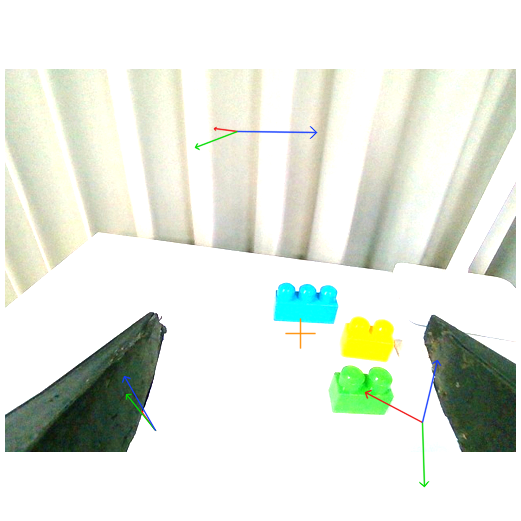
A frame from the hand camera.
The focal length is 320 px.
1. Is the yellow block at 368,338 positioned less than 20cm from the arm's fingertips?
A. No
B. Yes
A. No
